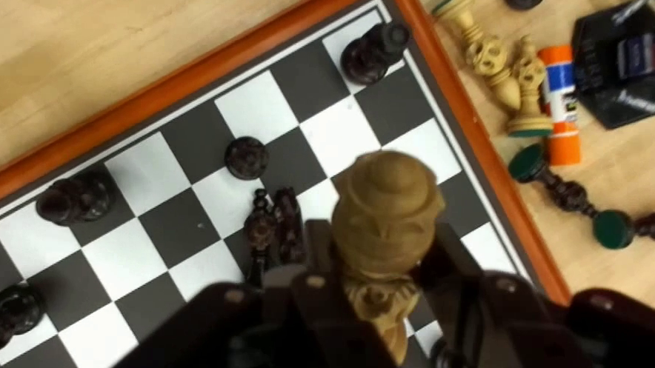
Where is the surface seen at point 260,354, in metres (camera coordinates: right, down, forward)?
(-0.014, 0.036, 0.114)

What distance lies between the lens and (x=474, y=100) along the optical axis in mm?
390

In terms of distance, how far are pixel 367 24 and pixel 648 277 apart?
0.906ft

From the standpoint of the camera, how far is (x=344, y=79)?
35.4 centimetres

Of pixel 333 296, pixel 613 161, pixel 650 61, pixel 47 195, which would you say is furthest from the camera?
pixel 613 161

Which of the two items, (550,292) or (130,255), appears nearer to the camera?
(130,255)

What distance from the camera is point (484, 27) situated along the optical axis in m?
0.391

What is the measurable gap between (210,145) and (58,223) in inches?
4.20

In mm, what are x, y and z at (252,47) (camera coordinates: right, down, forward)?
(-48, -87, 345)

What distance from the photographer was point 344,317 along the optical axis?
11.2 cm

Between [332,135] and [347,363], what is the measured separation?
269 millimetres

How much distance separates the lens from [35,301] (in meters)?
0.317

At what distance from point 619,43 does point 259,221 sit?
283 mm

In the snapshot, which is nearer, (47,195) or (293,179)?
(47,195)

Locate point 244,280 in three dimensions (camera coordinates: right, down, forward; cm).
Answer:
(-5.3, 6.2, 34.3)

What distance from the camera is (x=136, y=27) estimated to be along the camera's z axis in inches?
13.66

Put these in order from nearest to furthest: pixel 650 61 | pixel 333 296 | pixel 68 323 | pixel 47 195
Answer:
pixel 333 296
pixel 47 195
pixel 68 323
pixel 650 61

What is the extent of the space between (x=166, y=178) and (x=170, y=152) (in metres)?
0.016

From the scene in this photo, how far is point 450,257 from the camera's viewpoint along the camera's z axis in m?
0.148

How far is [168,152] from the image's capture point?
1.098 feet

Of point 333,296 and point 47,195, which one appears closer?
point 333,296

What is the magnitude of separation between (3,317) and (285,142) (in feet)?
0.622

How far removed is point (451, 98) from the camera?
14.53 inches
